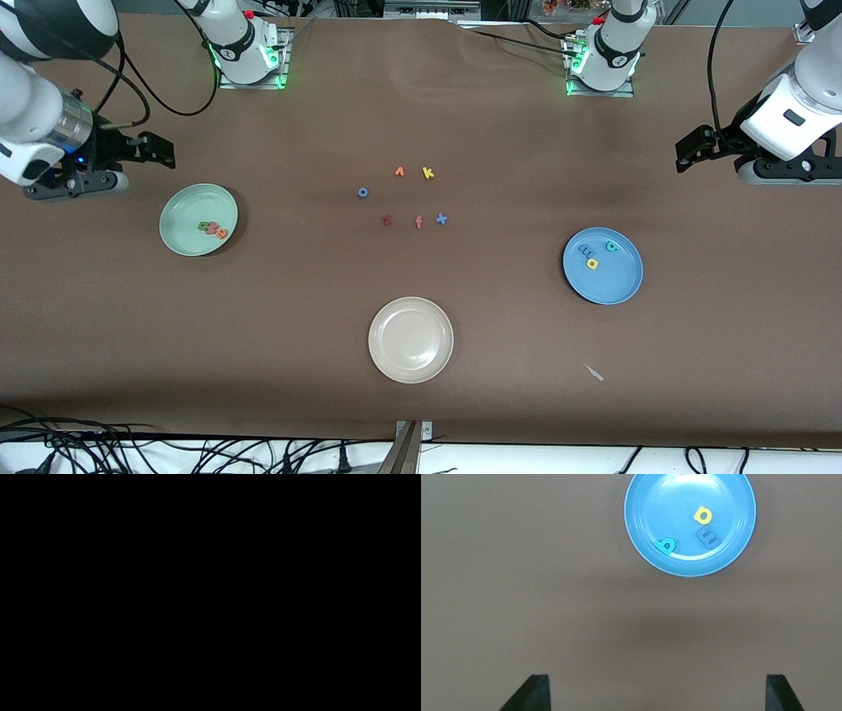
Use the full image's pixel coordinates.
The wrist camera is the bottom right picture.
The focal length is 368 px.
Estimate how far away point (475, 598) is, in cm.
59.7
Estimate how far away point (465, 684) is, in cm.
61.7
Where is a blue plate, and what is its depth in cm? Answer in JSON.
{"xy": [661, 493], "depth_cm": 56.4}
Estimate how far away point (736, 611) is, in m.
0.592
